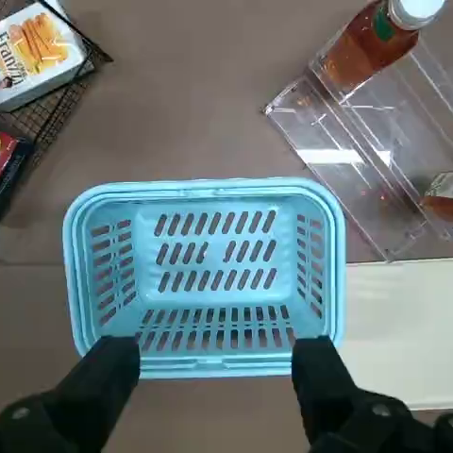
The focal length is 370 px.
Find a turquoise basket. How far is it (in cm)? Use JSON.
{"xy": [216, 273], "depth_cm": 60.0}
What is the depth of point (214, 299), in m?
0.60
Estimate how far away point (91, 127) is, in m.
0.57
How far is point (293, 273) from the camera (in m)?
0.59
